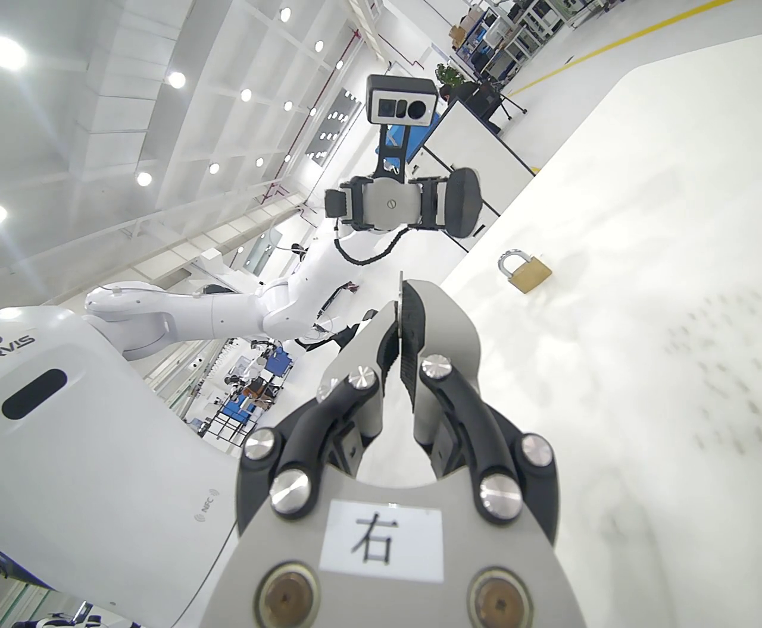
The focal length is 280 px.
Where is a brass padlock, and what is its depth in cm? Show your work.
Location: (533, 271)
Opposite edges: (511, 283), (533, 257)
Span in the image = √((533 − 511)² + (283 − 257)²) = 34 px
Real span ≈ 4.2 cm
Depth = focal length × real span / span in the image = 280 × 4.2 / 34 = 34.6 cm
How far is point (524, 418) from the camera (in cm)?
27.2
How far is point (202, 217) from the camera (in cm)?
532.4
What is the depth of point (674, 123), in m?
0.302
